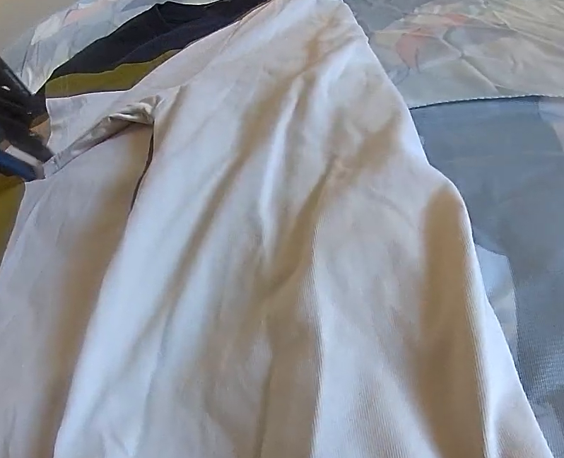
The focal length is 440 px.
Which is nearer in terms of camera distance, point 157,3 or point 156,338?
point 156,338

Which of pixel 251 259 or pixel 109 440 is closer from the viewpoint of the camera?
pixel 109 440

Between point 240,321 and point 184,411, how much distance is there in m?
0.040

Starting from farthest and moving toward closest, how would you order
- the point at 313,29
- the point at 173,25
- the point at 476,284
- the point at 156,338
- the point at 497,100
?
the point at 173,25 > the point at 313,29 > the point at 497,100 > the point at 156,338 > the point at 476,284

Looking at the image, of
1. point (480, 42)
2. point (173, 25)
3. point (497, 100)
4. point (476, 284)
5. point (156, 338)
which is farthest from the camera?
point (173, 25)

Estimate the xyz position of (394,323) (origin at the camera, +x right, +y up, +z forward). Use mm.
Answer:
(37, -30, 137)

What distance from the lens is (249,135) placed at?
0.255 metres

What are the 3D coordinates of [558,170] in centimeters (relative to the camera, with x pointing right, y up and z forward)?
(13.2, 3.7, 18.3)

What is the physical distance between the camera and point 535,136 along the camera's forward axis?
205mm

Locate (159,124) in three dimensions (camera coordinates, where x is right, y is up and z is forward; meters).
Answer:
(-0.086, 0.078, 0.299)

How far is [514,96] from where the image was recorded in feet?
0.770

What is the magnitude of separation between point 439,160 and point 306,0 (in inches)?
10.99

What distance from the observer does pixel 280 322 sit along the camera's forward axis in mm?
153

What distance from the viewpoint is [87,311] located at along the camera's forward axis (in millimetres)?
205

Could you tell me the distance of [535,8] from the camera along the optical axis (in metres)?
0.329

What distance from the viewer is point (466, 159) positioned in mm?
204

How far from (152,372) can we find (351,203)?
10.5 cm

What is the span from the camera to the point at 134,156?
30.0 cm

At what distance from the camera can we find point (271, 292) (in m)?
0.165

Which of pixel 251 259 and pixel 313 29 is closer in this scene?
pixel 251 259

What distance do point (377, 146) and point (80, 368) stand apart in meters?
0.163

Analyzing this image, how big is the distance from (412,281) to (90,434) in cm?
13.3

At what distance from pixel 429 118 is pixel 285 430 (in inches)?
7.40
